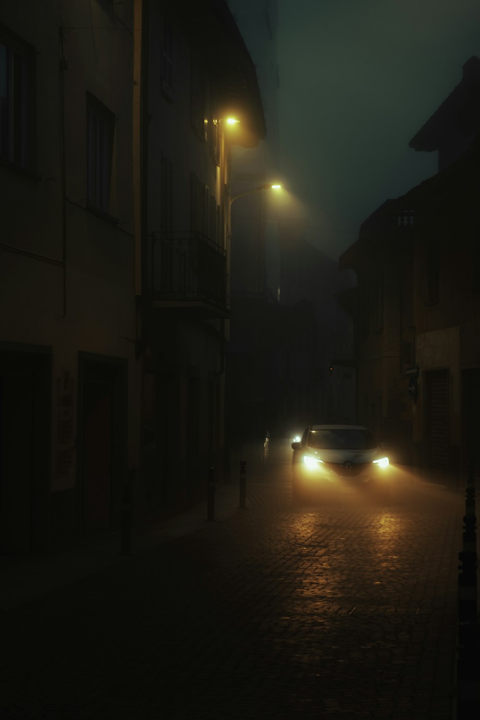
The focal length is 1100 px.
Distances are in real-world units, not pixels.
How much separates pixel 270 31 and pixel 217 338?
43.8 m

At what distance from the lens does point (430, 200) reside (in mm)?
27969

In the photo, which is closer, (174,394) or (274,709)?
(274,709)

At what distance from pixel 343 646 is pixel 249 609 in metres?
1.73

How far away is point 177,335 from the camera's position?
21578 mm

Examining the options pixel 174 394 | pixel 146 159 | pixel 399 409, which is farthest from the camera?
pixel 399 409

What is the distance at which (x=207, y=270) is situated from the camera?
66.9ft

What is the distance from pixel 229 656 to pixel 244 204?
54726 mm

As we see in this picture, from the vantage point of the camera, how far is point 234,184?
61562 millimetres

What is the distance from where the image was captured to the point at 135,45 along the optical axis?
17.8m

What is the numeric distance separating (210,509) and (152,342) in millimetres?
3121

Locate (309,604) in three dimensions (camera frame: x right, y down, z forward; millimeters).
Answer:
(617, 2160, 9758)

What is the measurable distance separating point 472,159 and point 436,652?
1728 centimetres

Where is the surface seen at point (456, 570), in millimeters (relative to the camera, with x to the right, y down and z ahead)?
(2349, 2281, 12000)

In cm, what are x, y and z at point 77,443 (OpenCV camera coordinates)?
(-217, 111, 1470)

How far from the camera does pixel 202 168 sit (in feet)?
81.5

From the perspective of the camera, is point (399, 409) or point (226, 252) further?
point (399, 409)

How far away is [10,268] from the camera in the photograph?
1243 centimetres

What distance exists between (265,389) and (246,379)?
1.78m

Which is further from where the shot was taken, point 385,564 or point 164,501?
point 164,501

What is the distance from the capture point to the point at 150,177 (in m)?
18.9

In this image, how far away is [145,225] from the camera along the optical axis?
1817cm

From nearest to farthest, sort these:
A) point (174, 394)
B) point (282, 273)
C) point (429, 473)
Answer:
point (174, 394), point (429, 473), point (282, 273)
